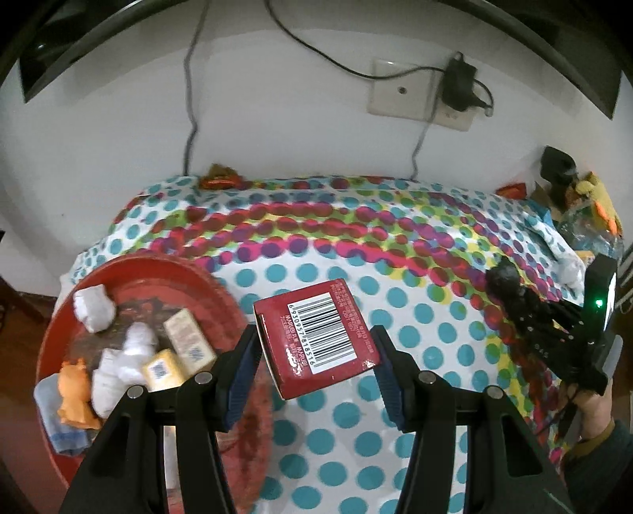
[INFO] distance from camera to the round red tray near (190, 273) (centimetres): 23
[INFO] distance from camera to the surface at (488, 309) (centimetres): 24
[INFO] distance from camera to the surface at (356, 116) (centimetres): 30
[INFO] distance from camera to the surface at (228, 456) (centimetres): 16
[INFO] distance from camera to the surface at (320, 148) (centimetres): 34
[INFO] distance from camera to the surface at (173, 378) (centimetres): 15
